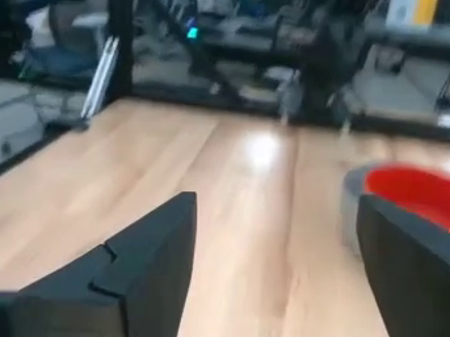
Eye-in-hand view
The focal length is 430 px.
**What forward distance along the gripper's axis separates the fingertips from the red bowl at x=428, y=193?
A. 303 millimeters
B. 181 millimeters
C. 509 millimeters**
A

**left shift needed to align gripper with the red bowl at x=428, y=193?
A. Yes
B. No**
B

